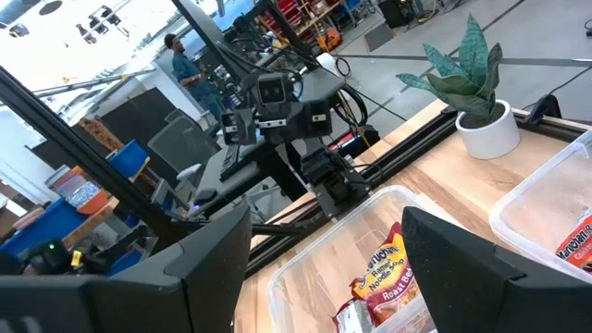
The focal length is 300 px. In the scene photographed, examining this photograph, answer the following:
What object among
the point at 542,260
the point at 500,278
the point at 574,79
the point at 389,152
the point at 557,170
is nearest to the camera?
the point at 500,278

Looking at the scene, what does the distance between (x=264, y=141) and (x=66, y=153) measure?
67.8cm

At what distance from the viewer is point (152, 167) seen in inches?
139.38

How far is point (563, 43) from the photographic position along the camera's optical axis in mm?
2223

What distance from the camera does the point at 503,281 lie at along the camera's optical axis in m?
0.06

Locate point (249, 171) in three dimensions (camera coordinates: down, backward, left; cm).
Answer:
(1.3, -124.7, 21.6)

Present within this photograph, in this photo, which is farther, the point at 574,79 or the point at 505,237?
the point at 574,79

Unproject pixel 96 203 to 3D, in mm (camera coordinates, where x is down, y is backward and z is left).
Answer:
(295, -2475, 1707)

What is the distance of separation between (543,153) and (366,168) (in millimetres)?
374

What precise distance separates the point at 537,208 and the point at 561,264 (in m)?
0.10

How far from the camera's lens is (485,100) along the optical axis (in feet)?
1.79

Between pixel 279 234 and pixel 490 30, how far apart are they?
351.5cm

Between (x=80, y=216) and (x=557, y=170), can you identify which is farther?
(x=80, y=216)

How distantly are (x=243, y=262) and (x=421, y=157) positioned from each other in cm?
71.2

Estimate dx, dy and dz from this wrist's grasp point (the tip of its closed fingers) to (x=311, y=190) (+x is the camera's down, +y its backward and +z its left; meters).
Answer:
(0.047, -0.798, -0.020)

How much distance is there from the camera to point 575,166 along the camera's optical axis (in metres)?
0.34

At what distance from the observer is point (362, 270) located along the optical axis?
572 millimetres

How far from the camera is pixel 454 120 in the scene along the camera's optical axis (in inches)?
28.86

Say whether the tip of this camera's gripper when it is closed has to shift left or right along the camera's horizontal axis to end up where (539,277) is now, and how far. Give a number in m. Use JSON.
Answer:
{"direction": "right", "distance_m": 0.037}

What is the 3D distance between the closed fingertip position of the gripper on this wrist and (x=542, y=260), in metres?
0.27

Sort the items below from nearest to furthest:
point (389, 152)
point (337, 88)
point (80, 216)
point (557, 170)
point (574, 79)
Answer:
point (557, 170) → point (389, 152) → point (337, 88) → point (574, 79) → point (80, 216)

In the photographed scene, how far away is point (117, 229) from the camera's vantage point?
2531 mm

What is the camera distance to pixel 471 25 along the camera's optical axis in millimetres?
551

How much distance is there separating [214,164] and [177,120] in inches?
87.82

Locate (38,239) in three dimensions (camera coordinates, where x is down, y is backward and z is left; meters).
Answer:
(0.562, -2.363, 2.097)

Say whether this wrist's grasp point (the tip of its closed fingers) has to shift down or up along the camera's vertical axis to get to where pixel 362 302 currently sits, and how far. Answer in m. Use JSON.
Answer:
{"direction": "down", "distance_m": 0.187}
